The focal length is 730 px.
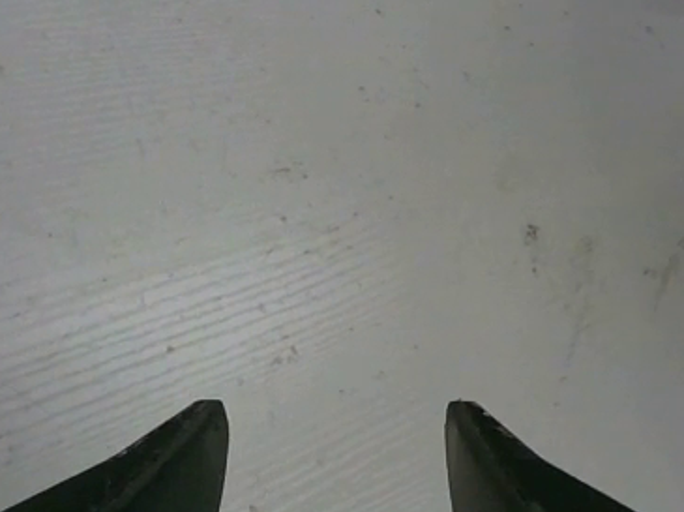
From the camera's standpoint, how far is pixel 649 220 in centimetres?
36.5

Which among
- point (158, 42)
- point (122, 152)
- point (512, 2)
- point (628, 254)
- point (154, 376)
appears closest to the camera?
point (154, 376)

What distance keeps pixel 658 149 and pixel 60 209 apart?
298mm

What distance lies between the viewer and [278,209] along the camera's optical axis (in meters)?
0.279

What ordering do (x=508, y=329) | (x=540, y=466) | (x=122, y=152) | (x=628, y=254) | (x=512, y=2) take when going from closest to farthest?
(x=540, y=466), (x=122, y=152), (x=508, y=329), (x=628, y=254), (x=512, y=2)

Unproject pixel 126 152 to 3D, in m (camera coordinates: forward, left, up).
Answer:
(0.262, 0.075, 0.035)

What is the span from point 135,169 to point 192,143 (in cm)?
2.4

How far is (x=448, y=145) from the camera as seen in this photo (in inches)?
12.86

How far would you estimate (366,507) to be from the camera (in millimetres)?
251

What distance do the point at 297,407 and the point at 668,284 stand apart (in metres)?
0.207

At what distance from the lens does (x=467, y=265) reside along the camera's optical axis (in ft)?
1.008

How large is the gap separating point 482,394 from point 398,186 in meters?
0.092

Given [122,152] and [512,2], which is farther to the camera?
[512,2]

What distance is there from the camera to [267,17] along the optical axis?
1.014 feet

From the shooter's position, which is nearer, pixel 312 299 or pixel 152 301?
pixel 152 301

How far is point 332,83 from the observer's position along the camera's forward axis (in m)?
0.311

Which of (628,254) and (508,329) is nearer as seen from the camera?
(508,329)

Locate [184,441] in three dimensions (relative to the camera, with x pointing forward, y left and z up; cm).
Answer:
(11.9, 2.6, -3.1)

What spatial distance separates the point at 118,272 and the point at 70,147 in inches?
1.84

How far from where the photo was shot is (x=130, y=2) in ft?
0.934

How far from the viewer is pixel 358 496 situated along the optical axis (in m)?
0.251

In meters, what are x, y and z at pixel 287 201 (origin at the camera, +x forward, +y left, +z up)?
(0.282, 0.020, 0.020)

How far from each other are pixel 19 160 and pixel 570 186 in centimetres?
23.8
